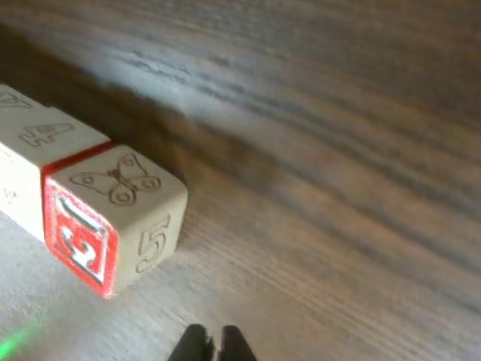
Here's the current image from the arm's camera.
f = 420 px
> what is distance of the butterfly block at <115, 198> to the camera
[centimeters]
11.7 cm
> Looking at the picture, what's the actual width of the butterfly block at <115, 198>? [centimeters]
4.4 cm
